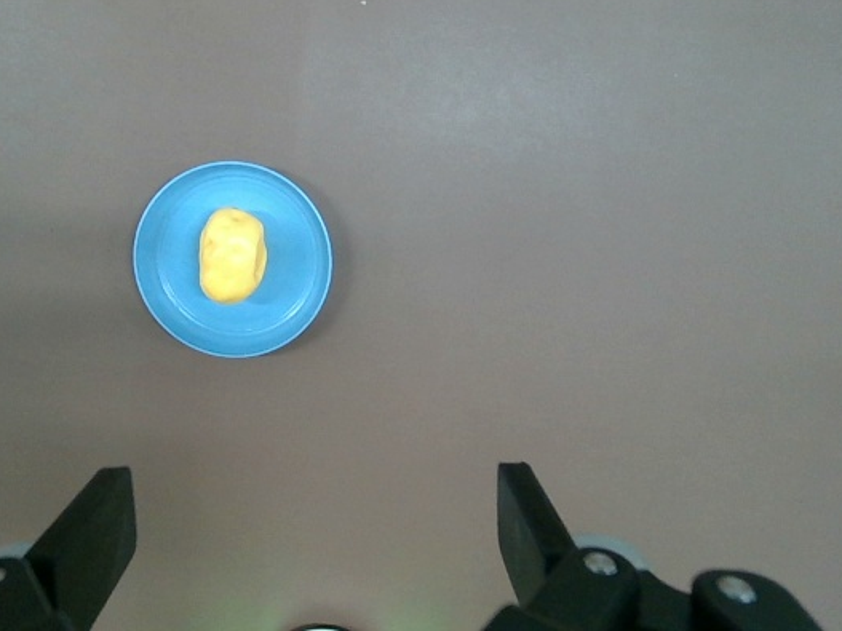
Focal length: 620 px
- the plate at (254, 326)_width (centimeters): 20
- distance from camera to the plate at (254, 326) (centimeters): 64
